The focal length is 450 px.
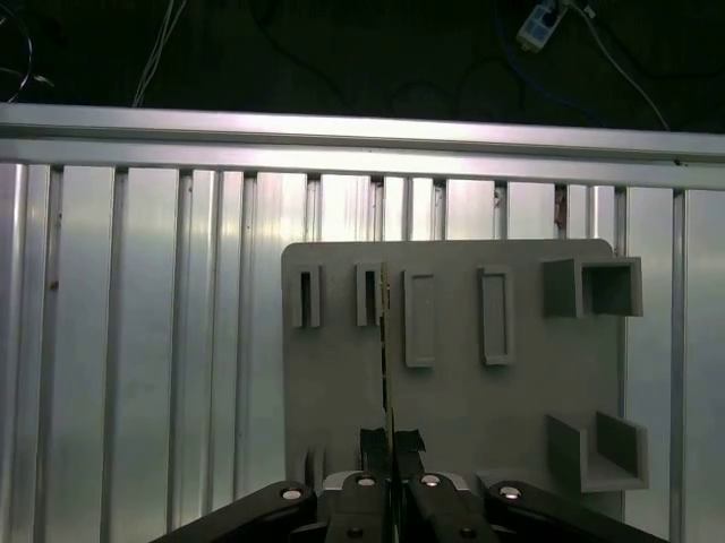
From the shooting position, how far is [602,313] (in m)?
0.273

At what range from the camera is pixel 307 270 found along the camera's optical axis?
25.0 centimetres

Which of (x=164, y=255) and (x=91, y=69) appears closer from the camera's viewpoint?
(x=164, y=255)

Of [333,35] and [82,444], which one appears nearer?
[82,444]

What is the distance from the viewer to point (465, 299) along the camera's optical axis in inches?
10.82

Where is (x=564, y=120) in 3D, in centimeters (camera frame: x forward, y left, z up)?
(115.5, -52.6, 40.7)

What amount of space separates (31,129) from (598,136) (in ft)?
1.181

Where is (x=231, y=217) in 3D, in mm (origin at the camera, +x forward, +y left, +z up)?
(280, 82, 37)

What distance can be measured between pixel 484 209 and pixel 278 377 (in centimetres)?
16.7

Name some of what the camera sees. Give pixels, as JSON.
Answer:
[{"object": "thin green ram stick", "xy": [385, 341]}]

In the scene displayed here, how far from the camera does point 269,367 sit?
0.276 m

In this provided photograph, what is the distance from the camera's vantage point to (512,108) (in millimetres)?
1148

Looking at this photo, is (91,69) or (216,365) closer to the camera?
(216,365)

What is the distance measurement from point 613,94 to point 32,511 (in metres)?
1.390

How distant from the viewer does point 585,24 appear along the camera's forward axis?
3.824 feet

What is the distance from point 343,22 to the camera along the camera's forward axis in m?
1.135

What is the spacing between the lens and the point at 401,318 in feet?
0.884

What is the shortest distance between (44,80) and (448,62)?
0.990 metres
